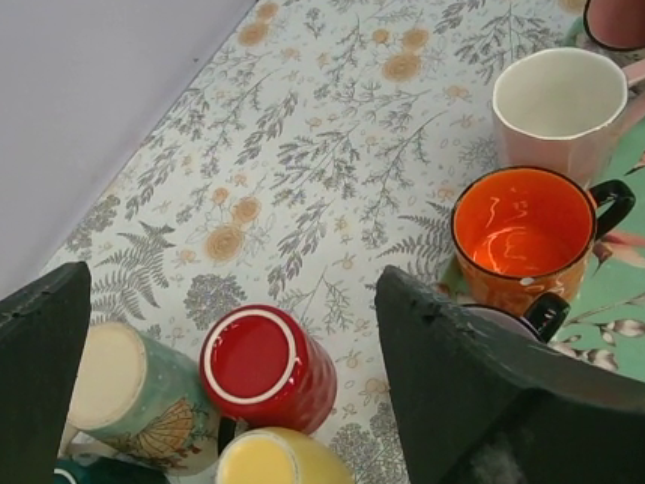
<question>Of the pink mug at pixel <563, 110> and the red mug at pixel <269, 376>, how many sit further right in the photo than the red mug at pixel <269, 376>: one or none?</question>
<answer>one</answer>
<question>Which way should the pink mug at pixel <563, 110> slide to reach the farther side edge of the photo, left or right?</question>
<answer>left</answer>
